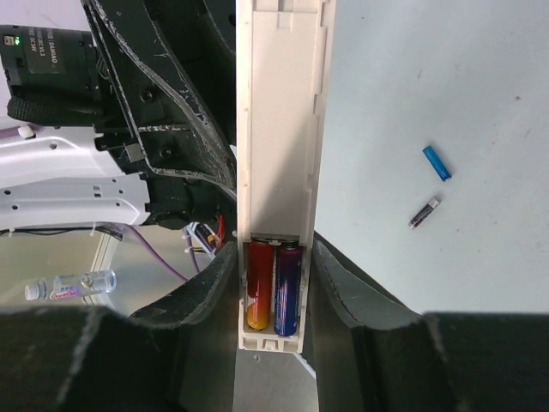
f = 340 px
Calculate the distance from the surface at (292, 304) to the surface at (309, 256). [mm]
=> 21 millimetres
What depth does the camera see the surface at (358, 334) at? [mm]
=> It's about 59 millimetres away.
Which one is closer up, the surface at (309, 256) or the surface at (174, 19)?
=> The surface at (309, 256) is closest.
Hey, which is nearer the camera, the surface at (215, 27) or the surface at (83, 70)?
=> The surface at (215, 27), it seems.
